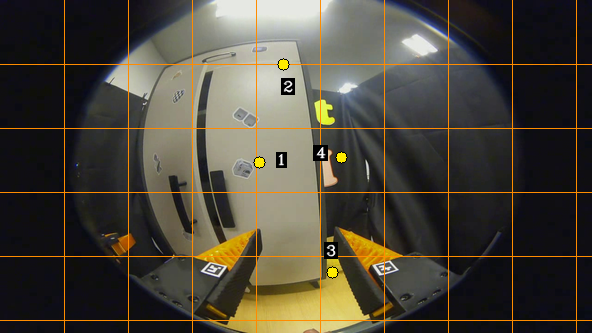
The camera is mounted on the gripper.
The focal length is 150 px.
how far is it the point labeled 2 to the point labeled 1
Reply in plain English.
The real-world distance between the point labeled 2 and the point labeled 1 is approximately 29.1cm.
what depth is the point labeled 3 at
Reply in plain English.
From the viewpoint of this photo, the point labeled 3 is 56.4cm away.
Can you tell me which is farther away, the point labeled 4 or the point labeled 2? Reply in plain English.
For the point labeled 4 versus the point labeled 2, the deeper object is the point labeled 4.
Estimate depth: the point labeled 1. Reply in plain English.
The z-distance from the camera to the point labeled 1 is 27.8cm.
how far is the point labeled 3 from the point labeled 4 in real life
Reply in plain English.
Between the point labeled 4 and the point labeled 3, the distance is 93.8cm.
